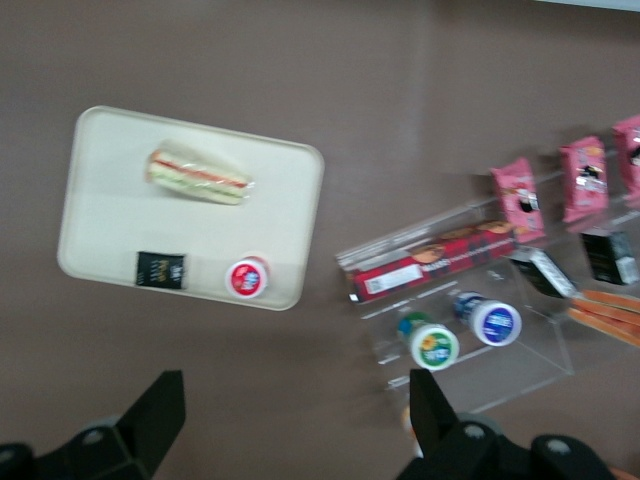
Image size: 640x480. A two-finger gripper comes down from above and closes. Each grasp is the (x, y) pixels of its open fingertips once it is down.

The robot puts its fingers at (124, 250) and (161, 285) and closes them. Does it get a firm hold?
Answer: No

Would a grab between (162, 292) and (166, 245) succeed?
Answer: Yes

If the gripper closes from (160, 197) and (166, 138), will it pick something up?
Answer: Yes

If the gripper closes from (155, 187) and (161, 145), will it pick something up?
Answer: Yes

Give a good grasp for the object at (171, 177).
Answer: [[164, 198], [177, 141]]

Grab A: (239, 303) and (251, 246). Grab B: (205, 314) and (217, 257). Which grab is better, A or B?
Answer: A

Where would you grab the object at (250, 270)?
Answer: [[223, 275], [274, 275]]

